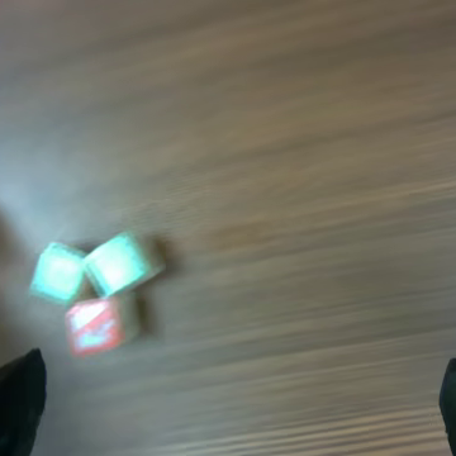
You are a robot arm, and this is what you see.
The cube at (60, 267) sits 0.258 meters from the camera.
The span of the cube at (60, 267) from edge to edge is 0.031 meters.
